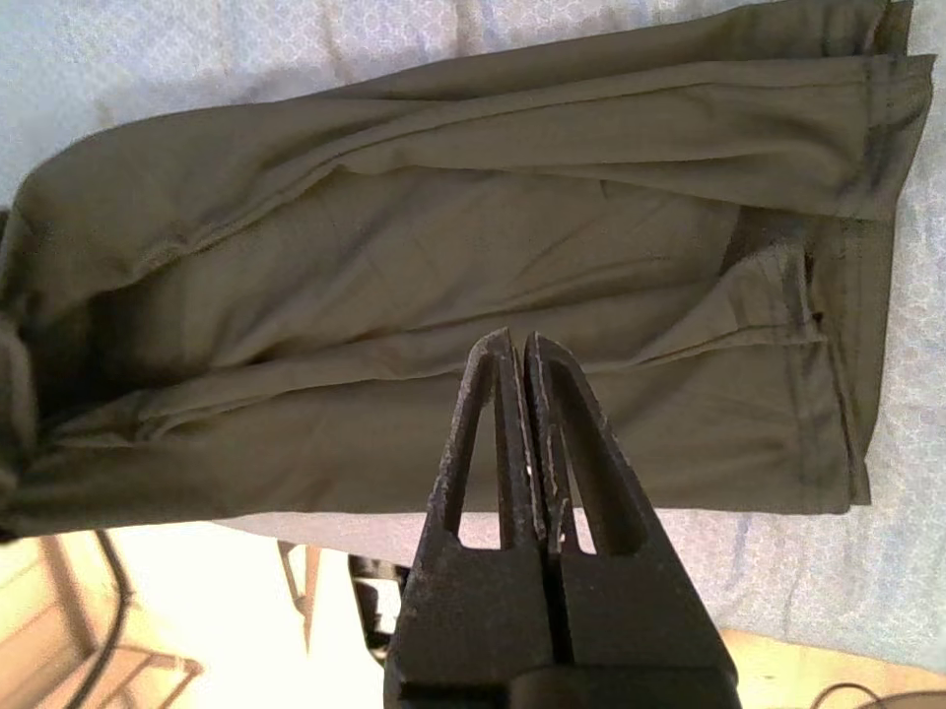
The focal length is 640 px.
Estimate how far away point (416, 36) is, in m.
0.282
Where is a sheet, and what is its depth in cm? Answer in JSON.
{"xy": [939, 582], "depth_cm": 31.2}
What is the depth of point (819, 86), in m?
0.237
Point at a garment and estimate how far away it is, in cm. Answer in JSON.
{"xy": [164, 353], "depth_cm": 37.9}
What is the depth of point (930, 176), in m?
0.246
